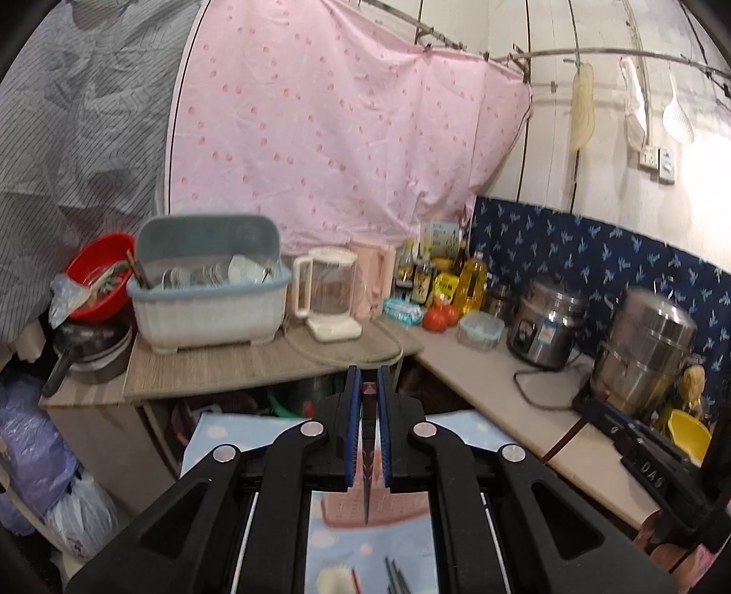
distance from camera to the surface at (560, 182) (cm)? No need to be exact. 97 centimeters
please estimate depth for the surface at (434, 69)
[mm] 895 millimeters
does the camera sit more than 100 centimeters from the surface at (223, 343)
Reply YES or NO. NO
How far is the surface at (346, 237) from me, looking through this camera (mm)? 1013 millimeters
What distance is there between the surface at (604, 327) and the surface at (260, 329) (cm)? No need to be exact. 118 centimeters
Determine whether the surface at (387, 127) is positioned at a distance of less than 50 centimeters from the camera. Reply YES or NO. NO
